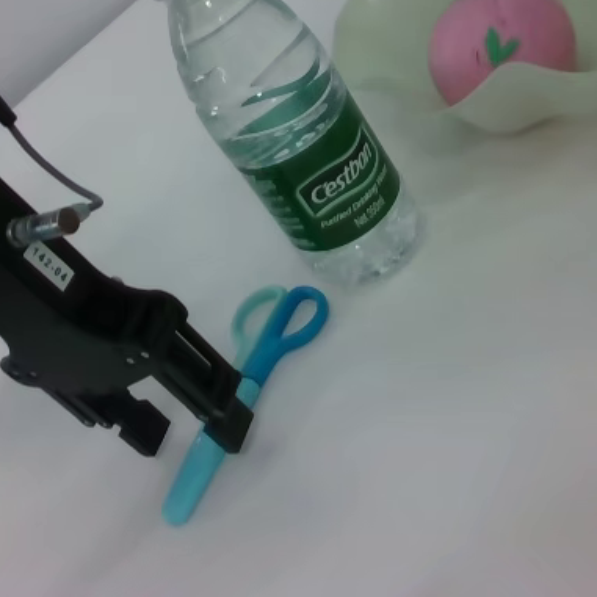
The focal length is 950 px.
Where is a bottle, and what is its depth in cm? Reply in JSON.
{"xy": [287, 144], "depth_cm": 37.1}
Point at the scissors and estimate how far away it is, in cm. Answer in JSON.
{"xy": [246, 386], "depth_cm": 41.3}
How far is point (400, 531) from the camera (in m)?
0.333
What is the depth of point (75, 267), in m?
0.328
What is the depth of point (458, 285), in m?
0.405
